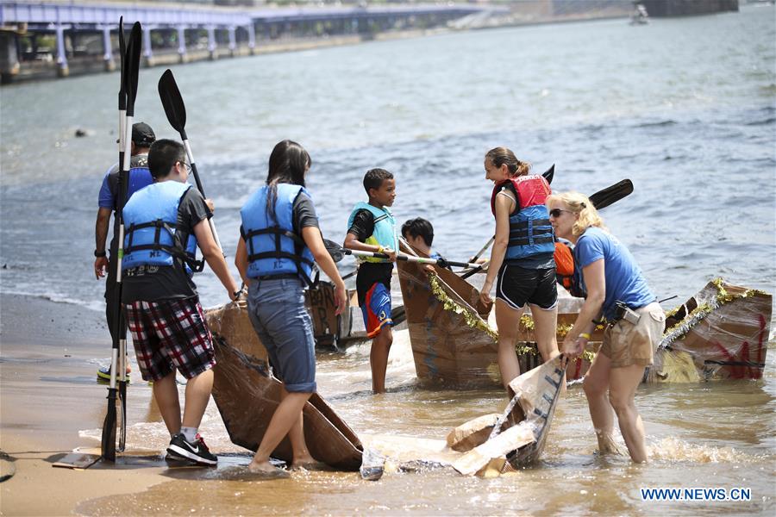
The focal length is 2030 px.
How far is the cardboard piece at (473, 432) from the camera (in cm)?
1183.6
